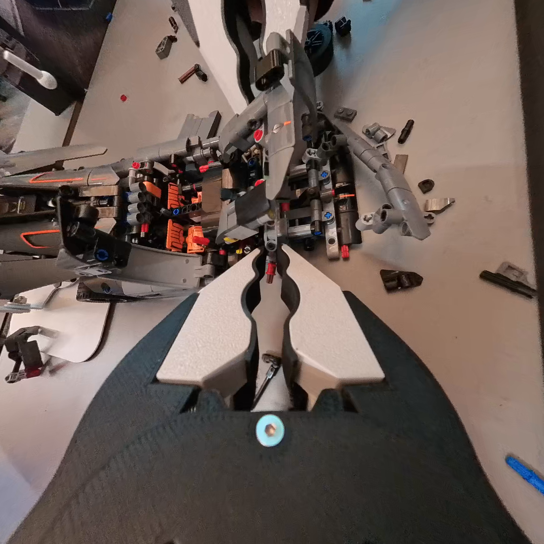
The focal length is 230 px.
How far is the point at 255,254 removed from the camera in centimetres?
12.1

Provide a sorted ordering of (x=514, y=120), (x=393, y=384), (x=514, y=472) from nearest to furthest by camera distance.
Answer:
1. (x=393, y=384)
2. (x=514, y=472)
3. (x=514, y=120)

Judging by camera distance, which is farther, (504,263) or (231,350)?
(504,263)

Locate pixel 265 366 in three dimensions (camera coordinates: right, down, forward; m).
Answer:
(-0.004, 0.069, 0.166)

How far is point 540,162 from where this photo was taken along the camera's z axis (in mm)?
127

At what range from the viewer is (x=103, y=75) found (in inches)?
13.64

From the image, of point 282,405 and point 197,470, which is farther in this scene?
point 282,405

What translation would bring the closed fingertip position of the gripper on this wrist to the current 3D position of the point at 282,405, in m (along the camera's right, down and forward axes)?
(0.007, 0.107, 0.004)

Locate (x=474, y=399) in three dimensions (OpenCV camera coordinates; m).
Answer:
(0.109, 0.068, 0.123)

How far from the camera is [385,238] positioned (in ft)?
0.513

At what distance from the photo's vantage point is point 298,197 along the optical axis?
167mm

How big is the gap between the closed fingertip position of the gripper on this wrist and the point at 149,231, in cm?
10.3

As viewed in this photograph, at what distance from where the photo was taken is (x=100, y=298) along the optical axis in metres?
0.197

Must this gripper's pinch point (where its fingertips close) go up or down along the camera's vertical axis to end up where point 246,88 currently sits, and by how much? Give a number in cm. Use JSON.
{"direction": "up", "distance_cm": 9.9}

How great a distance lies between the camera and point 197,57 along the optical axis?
273mm

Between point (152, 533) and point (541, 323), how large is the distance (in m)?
0.180

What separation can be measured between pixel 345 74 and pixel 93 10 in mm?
448

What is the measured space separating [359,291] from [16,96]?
4.010 metres

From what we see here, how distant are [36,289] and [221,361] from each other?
341mm

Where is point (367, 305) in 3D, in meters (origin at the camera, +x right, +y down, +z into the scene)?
(0.063, 0.022, 0.151)

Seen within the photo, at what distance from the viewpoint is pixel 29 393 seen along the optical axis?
0.250 meters

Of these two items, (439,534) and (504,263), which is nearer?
(439,534)

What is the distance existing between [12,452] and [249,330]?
0.352m

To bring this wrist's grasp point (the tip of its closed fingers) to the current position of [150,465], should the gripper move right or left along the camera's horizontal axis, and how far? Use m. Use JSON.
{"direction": "left", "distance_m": 0.024}

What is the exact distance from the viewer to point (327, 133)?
16.4 centimetres

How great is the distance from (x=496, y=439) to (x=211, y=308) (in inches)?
6.21

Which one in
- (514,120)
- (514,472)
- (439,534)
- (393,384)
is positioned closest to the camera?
(439,534)
